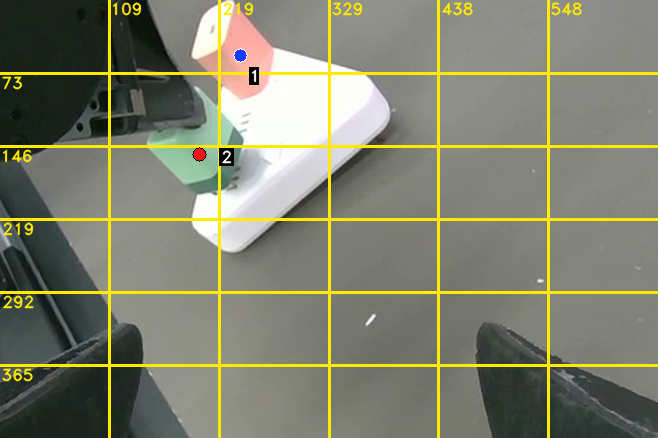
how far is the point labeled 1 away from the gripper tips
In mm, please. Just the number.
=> 245
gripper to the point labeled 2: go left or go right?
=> left
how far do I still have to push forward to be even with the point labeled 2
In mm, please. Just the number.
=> 153
